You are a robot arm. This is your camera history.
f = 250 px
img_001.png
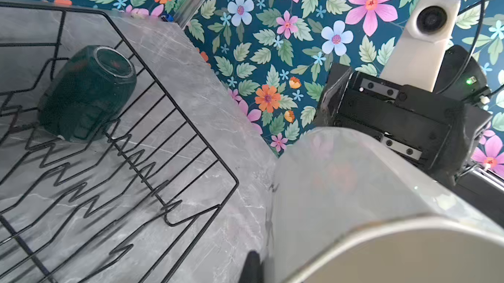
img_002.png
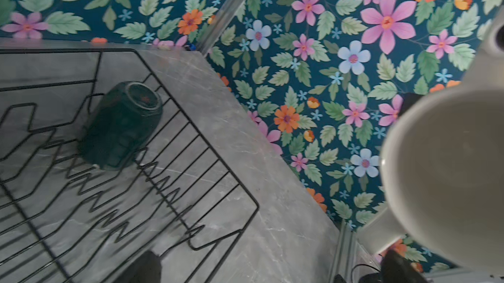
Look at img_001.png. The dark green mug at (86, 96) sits 29.6 centimeters from the camera.
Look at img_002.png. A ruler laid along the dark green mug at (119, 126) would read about 13.0 centimeters.
